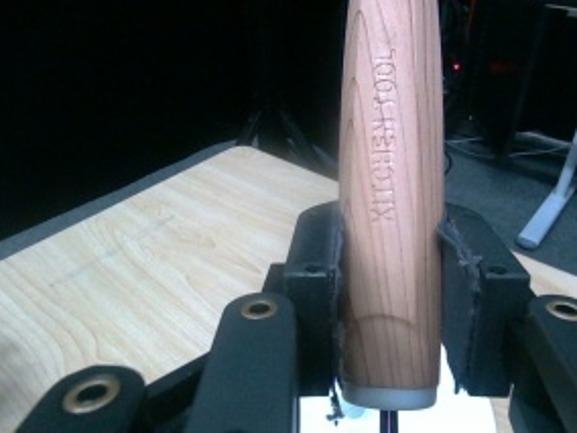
Input: how far away is the point at [368, 62] from the wooden handle at [391, 181]
Output: It's about 1.0 inches.
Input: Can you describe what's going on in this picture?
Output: A black gripper is holding a wooden handle with the words "KITCHEN TOOL" marked on it, above a light wood-topped table. Something white lies under the tool, and the background is mostly dark, with a grey floor and a pale furniture leg on the right.
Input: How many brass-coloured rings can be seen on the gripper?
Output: There are three brass-coloured rings in view.
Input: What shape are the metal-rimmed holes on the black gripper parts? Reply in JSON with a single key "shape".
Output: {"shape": "round"}
